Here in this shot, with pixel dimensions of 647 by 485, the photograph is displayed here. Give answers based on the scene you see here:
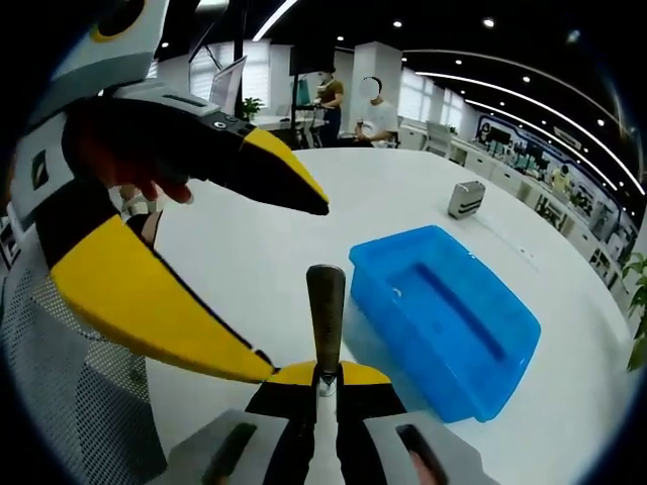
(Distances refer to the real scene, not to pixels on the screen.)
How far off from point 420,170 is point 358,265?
580 mm

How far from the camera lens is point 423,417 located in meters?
0.05

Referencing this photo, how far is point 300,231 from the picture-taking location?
282 mm

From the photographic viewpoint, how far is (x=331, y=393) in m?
0.13

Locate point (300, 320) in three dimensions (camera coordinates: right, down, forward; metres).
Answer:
(-0.022, 0.057, 0.180)

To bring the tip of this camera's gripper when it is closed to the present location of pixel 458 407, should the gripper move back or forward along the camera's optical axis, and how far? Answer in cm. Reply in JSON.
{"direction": "back", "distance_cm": 3.2}

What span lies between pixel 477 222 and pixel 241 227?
0.44m

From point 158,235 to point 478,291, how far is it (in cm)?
43.2

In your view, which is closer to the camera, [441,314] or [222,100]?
[441,314]

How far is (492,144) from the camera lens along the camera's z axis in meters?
3.06

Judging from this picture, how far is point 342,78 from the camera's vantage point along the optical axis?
299.9cm

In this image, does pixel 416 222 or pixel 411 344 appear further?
pixel 416 222

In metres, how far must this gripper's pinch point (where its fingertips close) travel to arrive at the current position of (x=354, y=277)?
0.08

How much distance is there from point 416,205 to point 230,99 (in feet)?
2.15

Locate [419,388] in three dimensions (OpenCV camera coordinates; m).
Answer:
(0.072, 0.104, 0.132)

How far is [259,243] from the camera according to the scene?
0.26m

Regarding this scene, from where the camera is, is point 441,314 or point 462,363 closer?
point 462,363

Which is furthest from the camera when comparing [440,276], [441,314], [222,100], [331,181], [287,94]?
[287,94]

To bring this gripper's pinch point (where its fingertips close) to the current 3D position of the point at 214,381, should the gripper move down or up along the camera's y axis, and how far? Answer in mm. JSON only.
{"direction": "down", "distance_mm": 35}

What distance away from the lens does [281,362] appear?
149 millimetres

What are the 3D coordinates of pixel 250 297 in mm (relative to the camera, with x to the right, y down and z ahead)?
(-73, 40, 194)

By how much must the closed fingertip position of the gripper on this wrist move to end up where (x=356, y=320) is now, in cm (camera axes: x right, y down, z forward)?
(2.3, -0.4, 5.8)

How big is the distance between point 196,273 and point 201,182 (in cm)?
31.9

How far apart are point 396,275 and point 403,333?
0.314 ft

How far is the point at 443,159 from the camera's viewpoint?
33.15 inches

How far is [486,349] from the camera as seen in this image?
0.15m

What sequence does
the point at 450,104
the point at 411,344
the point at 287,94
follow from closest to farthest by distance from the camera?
the point at 411,344 < the point at 287,94 < the point at 450,104
